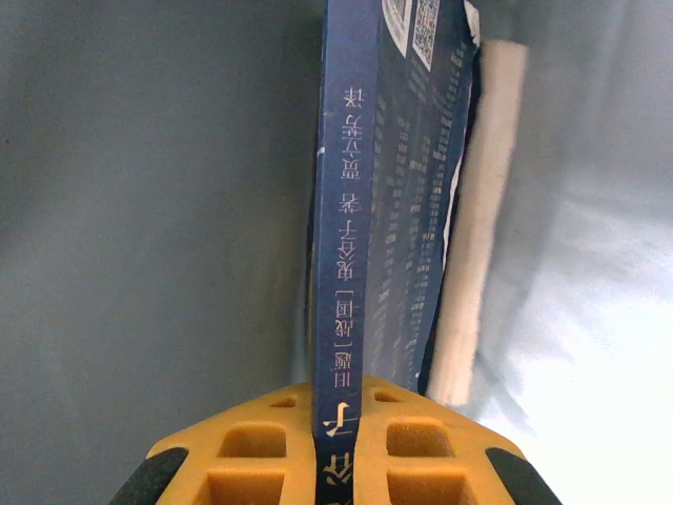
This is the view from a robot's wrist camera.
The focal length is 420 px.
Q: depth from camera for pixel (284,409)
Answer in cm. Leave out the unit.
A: 7.6
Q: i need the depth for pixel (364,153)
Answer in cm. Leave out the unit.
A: 6.2
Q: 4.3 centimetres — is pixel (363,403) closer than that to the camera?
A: No
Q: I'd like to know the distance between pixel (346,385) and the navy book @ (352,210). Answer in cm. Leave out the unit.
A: 2.8
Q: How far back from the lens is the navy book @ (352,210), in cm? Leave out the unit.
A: 6.3
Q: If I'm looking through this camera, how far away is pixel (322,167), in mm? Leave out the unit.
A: 62
